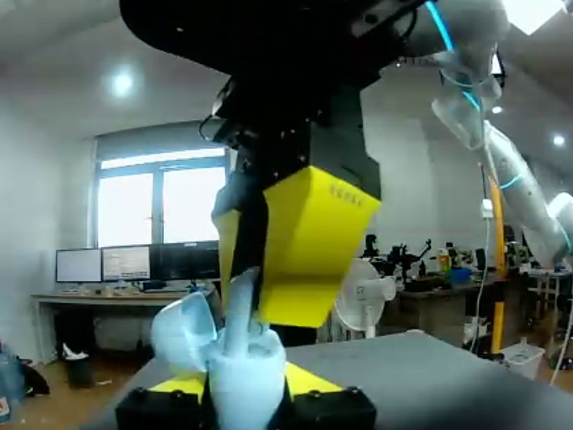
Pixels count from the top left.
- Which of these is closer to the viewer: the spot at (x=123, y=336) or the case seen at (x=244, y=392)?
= case seen at (x=244, y=392)
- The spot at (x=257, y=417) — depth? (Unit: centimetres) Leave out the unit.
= 7.0
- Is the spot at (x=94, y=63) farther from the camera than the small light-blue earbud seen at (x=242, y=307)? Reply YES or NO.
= YES
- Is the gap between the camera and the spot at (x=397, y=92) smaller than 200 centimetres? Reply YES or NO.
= NO
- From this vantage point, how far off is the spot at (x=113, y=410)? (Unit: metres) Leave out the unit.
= 0.283
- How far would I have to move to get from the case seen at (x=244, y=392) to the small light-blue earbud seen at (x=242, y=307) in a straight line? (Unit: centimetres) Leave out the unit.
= 2.4
